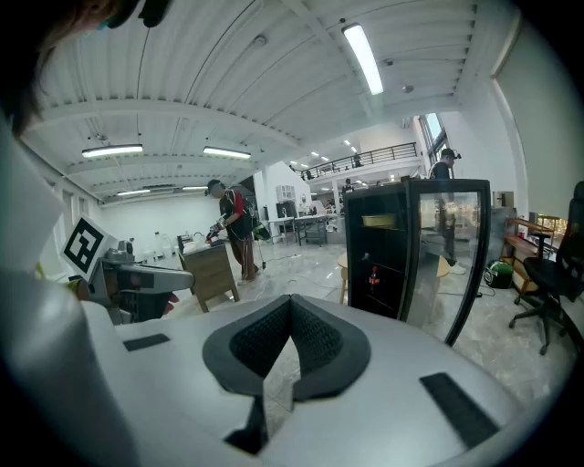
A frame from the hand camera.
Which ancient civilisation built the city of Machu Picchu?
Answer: Machu Picchu was built by the Inca in the 15th century.
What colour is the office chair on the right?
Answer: Black
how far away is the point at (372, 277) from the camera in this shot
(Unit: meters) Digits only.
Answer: 0.69
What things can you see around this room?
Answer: I can see a black cabinet with an open glass door, an office chair, a wooden desk, a couple of people, ceiling lights and a balcony with a railing.
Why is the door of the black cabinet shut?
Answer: It isn't shut; the cabinet's glass door is standing open.
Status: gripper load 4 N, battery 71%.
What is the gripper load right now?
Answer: 4 N
